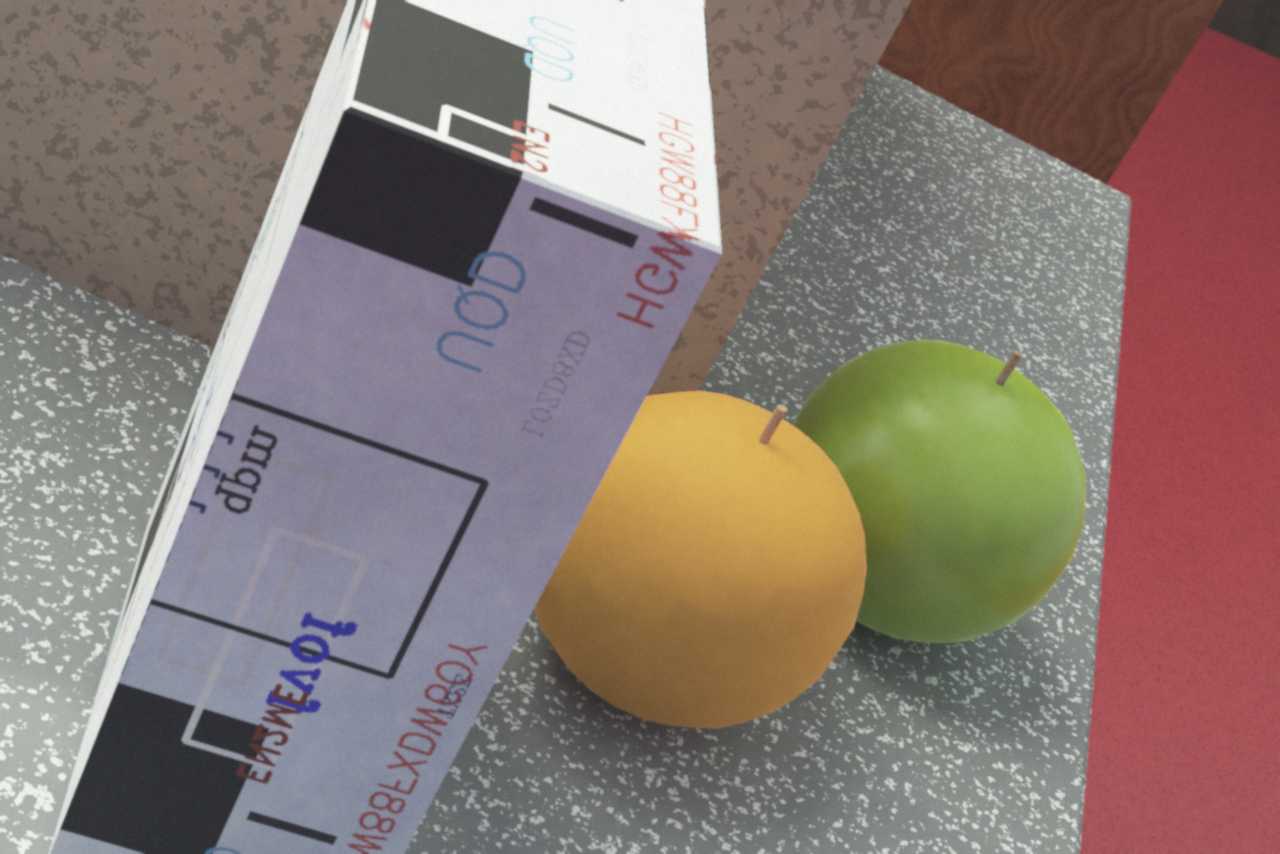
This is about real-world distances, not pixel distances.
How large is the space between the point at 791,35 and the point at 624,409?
175mm

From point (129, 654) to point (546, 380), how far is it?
96 millimetres

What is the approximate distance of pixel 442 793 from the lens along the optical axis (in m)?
0.47

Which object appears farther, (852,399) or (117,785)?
(852,399)

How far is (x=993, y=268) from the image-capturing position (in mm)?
804

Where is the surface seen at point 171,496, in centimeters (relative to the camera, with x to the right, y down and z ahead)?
(-9.4, 1.4, 42.8)

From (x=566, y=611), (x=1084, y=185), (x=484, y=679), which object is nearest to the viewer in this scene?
(x=484, y=679)

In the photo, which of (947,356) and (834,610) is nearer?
(834,610)

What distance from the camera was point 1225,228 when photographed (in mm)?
3226

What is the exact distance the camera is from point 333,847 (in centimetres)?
40.8

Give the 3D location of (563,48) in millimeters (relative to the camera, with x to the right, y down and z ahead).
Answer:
(-13, -65, 365)

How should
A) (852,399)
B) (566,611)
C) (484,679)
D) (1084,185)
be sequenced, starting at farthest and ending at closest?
(1084,185) > (852,399) > (566,611) > (484,679)

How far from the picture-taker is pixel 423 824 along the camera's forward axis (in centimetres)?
46.0

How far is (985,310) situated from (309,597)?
447mm

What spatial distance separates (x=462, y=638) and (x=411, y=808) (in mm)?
44

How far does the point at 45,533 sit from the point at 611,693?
0.13m

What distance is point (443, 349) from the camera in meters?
0.34

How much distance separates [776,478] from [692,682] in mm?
50

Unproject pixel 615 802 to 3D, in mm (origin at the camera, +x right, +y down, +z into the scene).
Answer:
(-6, 86, 491)

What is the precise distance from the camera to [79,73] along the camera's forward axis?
0.53m

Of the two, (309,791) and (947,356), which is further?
(947,356)

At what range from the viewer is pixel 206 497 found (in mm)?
359

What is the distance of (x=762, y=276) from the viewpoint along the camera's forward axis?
0.72 meters
